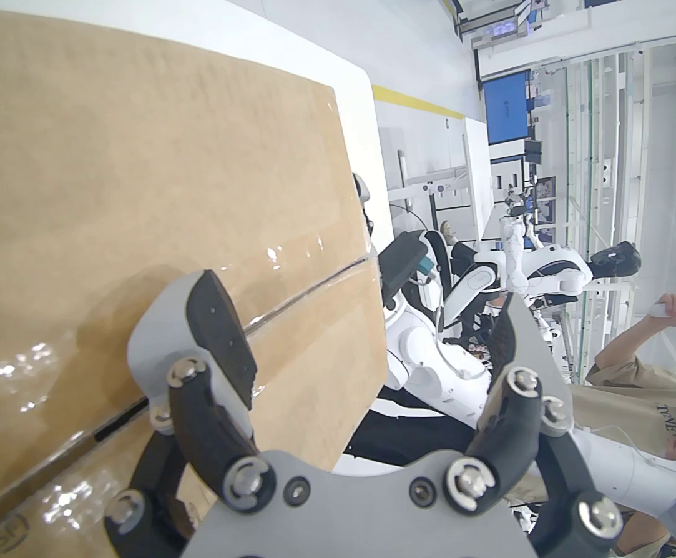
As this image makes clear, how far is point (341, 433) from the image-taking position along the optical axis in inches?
8.19

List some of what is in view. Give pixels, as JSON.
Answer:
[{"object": "small round logo stamp", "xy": [6, 538]}]

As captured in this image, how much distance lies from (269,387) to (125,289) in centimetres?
8.0

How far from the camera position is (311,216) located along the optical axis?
0.17 metres

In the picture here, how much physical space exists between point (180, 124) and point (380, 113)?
7.627 ft

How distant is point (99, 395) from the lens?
9.5 centimetres

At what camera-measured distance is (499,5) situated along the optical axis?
406.0 cm

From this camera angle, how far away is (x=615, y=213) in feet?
16.65

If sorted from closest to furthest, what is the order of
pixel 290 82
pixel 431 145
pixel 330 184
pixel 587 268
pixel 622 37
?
pixel 290 82 < pixel 330 184 < pixel 587 268 < pixel 431 145 < pixel 622 37

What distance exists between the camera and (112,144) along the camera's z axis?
94mm

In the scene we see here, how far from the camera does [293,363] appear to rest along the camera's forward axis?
6.48 inches

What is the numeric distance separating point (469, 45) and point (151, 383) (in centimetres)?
687.6

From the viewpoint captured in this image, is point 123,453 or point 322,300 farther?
point 322,300

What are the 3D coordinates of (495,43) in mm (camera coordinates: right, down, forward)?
(2779, -4217, 4944)

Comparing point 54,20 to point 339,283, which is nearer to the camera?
point 54,20

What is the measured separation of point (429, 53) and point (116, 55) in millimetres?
4103

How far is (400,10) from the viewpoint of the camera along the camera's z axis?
2.44 metres

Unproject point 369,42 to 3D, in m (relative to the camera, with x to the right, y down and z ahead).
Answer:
(0.208, -1.603, 1.962)
